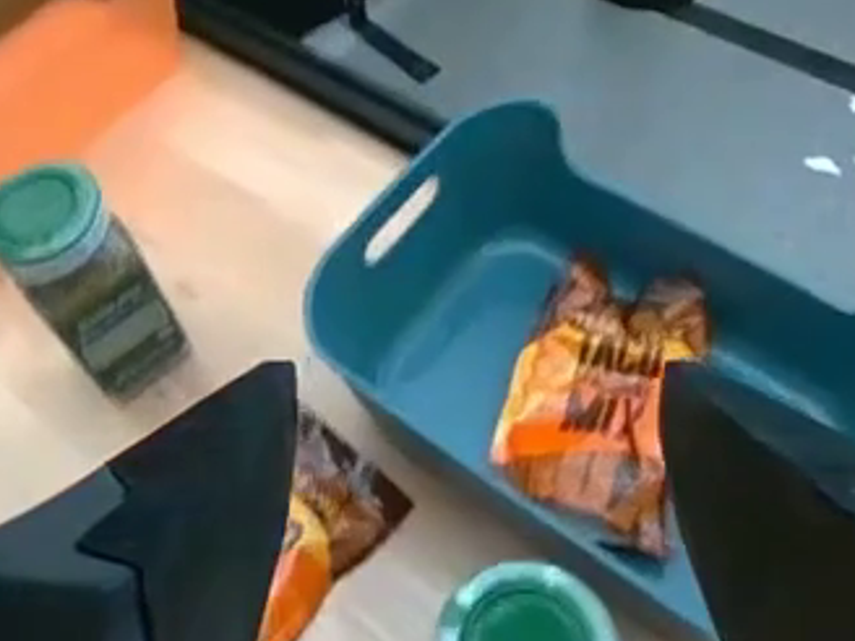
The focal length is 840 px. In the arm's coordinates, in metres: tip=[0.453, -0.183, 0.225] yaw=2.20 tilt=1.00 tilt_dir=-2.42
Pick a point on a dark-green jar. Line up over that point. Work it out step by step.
Dark-green jar: pixel (48, 230)
Going straight down, the gripper lands at: (512, 611)
Offset right in the image ≈ -0.149 m
Offset up in the image ≈ 0.125 m
Image right, in the arm's axes = (cos(yaw), sin(yaw)) = (cos(2.20), sin(2.20)) = (-0.589, 0.808)
Image up, in the arm's axes = (-sin(yaw), cos(yaw)) = (-0.808, -0.589)
Move = offset right × image right + offset up × image up = -0.149 × (-0.589, 0.808) + 0.125 × (-0.808, -0.589) = (-0.013, -0.194) m
Target = tip + move = (0.453, -0.183) + (-0.013, -0.194) = (0.440, -0.377) m
Length of the move = √((-0.013)² + (-0.194)²) = 0.194 m
Lined up already (within 0.02 m)? 0.194 ≥ 0.02, so no
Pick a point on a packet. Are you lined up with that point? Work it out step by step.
Packet: pixel (577, 439)
Going straight down, the gripper lands at: (512, 611)
Offset right in the image ≈ 0.027 m
Offset up in the image ≈ 0.082 m
Image right, in the arm's axes = (cos(yaw), sin(yaw)) = (cos(2.20), sin(2.20)) = (-0.589, 0.808)
Image up, in the arm's axes = (-sin(yaw), cos(yaw)) = (-0.808, -0.589)
Move = offset right × image right + offset up × image up = 0.027 × (-0.589, 0.808) + 0.082 × (-0.808, -0.589) = (-0.082, -0.026) m
Target = tip + move = (0.453, -0.183) + (-0.082, -0.026) = (0.371, -0.209) m
Length of the move = √((-0.082)² + (-0.026)²) = 0.086 m
Lined up (within 0.02 m)? 0.086 ≥ 0.02, so no
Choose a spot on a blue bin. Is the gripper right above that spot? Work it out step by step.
Blue bin: pixel (426, 303)
Going straight down, the gripper lands at: (512, 611)
Offset right in the image ≈ -0.030 m
Offset up in the image ≈ 0.149 m
Image right, in the arm's axes = (cos(yaw), sin(yaw)) = (cos(2.20), sin(2.20)) = (-0.589, 0.808)
Image up, in the arm's axes = (-sin(yaw), cos(yaw)) = (-0.808, -0.589)
Move = offset right × image right + offset up × image up = -0.030 × (-0.589, 0.808) + 0.149 × (-0.808, -0.589) = (-0.103, -0.112) m
Target = tip + move = (0.453, -0.183) + (-0.103, -0.112) = (0.350, -0.295) m
Length of the move = √((-0.103)² + (-0.112)²) = 0.152 m
Lined up (within 0.02 m)? 0.152 ≥ 0.02, so no
